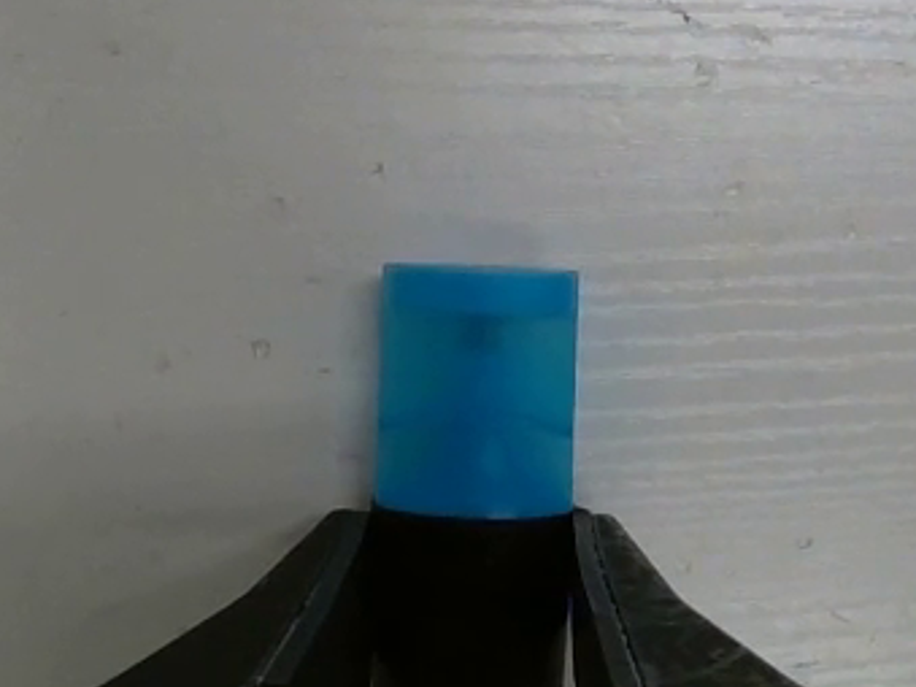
Is the blue cap more than 4 cm wide, edge to edge?
Answer: no
Give me the depth of the blue cap.
Answer: 13.7 cm
